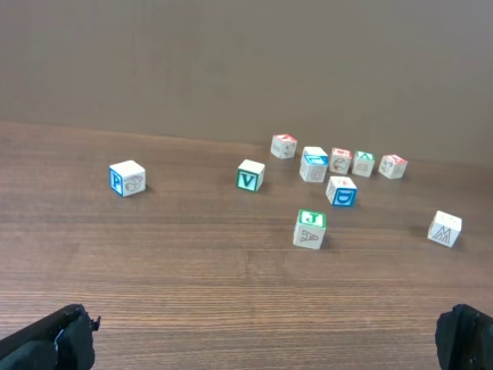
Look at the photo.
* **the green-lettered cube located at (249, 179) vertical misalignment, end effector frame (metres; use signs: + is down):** 0.124
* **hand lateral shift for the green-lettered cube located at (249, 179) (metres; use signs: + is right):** -0.029
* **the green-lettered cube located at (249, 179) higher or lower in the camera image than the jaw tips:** higher
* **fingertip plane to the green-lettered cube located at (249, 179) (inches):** 14.7
